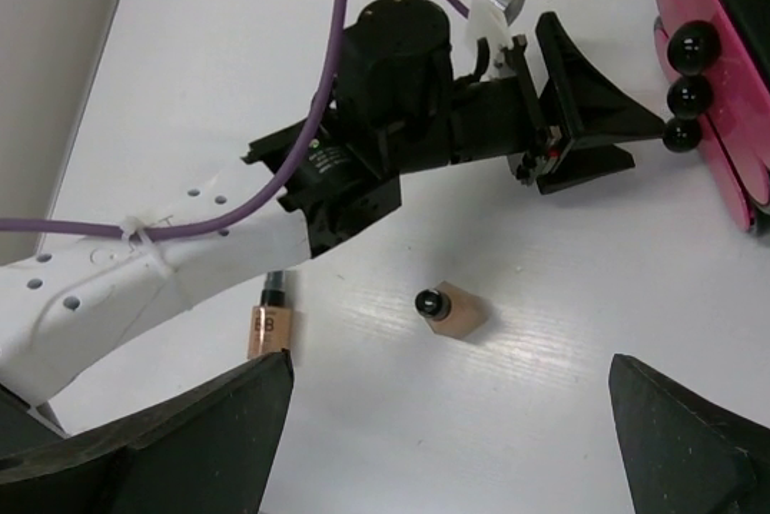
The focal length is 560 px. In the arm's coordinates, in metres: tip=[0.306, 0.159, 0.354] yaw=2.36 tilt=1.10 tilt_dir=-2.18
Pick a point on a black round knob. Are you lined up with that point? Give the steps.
Black round knob: pixel (693, 49)
Spot straight below the gripper: (596, 398)
Error right in the image ≈ 0.083 m
Error up in the image ≈ 0.195 m
Image right, in the arm's axes = (cos(yaw), sin(yaw)) = (cos(2.36), sin(2.36)) = (-0.710, 0.704)
Image up, in the arm's axes = (-sin(yaw), cos(yaw)) = (-0.704, -0.710)
Move = error right · image right + error up · image up = 0.083 · (-0.710, 0.704) + 0.195 · (-0.704, -0.710) = (-0.196, -0.080) m
Target = tip + move = (0.306, 0.159) + (-0.196, -0.080) = (0.110, 0.079) m
Length of the move = √((-0.196)² + (-0.080)²) = 0.212 m
Lined up (within 0.02 m)? 0.212 ≥ 0.02, so no
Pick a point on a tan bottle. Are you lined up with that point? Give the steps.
Tan bottle: pixel (271, 324)
Spot straight below the gripper: (596, 398)
Error right in the image ≈ -0.294 m
Error up in the image ≈ 0.069 m
Image right, in the arm's axes = (cos(yaw), sin(yaw)) = (cos(2.36), sin(2.36)) = (-0.710, 0.704)
Image up, in the arm's axes = (-sin(yaw), cos(yaw)) = (-0.704, -0.710)
Move = error right · image right + error up · image up = -0.294 · (-0.710, 0.704) + 0.069 · (-0.704, -0.710) = (0.160, -0.256) m
Target = tip + move = (0.306, 0.159) + (0.160, -0.256) = (0.466, -0.097) m
Length of the move = √(0.160² + (-0.256)²) = 0.302 m
Lined up (within 0.02 m)? 0.302 ≥ 0.02, so no
